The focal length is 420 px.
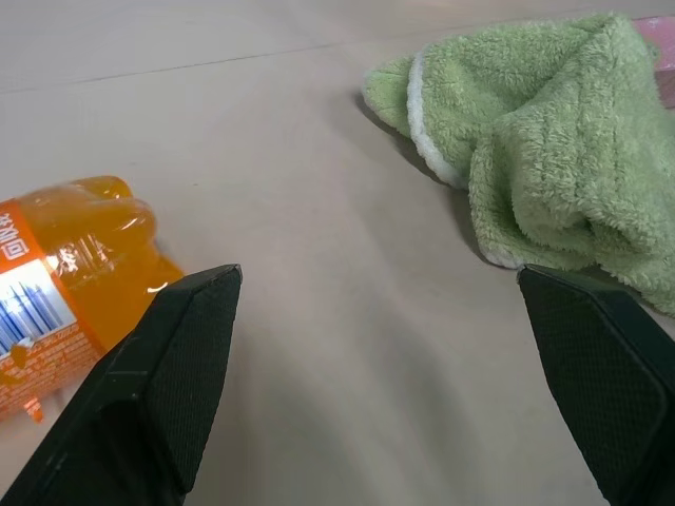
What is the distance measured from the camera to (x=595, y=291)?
76mm

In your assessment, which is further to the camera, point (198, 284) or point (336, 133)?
point (336, 133)

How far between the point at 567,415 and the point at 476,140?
14.2 cm

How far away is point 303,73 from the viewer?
26.0 centimetres

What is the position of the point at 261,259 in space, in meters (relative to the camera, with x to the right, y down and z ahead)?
(-0.031, 0.002, 0.167)

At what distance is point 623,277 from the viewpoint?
156 mm

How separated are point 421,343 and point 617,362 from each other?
0.091 meters

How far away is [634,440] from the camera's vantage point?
0.061 metres

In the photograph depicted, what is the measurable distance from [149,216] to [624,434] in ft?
0.423

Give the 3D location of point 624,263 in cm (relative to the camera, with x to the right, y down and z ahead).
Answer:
(10.7, 0.3, 15.3)

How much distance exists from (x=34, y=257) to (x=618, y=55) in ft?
0.687

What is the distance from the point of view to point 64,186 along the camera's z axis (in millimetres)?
133

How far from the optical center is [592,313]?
73 millimetres

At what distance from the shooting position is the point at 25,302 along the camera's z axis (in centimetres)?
10.7

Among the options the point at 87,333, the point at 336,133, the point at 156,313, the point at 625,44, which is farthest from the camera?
the point at 336,133

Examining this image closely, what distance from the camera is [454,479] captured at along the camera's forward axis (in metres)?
0.125

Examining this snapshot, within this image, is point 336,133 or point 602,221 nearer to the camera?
point 602,221

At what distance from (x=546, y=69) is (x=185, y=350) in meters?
0.196

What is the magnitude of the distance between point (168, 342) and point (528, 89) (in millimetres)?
197

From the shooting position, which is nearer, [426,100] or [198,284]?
[198,284]

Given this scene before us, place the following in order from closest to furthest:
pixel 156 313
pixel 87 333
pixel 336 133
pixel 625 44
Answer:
pixel 156 313
pixel 87 333
pixel 625 44
pixel 336 133

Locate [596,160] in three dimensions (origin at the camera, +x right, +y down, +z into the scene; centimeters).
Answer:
(9.2, -3.3, 14.6)

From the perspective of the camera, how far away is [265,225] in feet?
0.586
